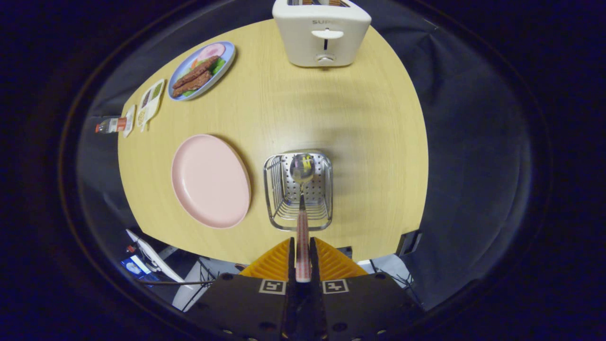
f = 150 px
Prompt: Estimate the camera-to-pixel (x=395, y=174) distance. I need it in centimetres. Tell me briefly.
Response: Looks like 25.5cm.

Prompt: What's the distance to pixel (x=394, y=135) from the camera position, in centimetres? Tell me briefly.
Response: 24.3cm from the camera.

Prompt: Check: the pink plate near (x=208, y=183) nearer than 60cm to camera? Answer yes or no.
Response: yes

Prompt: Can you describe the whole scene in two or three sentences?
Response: A fisheye view looks down on a light wooden tabletop with a white toaster at the top, a plate of food at the upper left and an empty pink plate below it. A gripper with orange-yellow fingers reaches in from the bottom, holding a utensil over a metal wire basket. Dark material surrounds the table, and the corners of the picture are black.

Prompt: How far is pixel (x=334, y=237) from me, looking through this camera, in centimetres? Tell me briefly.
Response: Depth: 28.1cm.

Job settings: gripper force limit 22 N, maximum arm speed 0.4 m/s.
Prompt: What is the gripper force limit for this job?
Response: 22 N

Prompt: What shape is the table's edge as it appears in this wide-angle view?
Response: Rounded, curving outward

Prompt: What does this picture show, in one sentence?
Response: A gripper holds a utensil over a wire basket on a light wooden table, with plates and a white toaster nearby.

